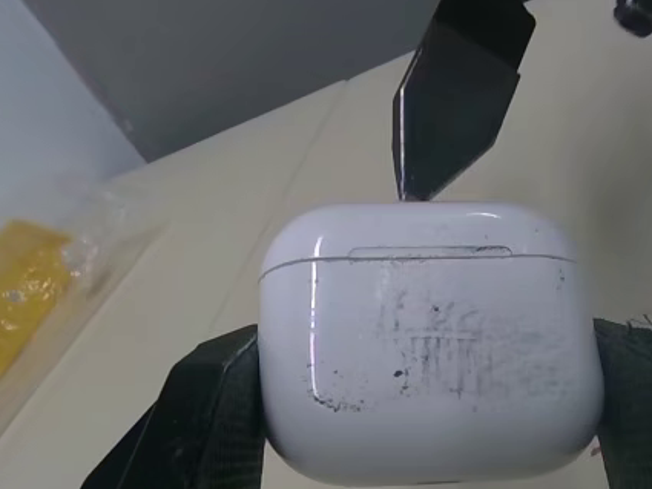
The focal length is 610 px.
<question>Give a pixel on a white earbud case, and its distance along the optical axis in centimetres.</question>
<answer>427,359, 8 cm</answer>
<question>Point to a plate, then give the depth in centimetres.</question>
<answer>Not found</answer>
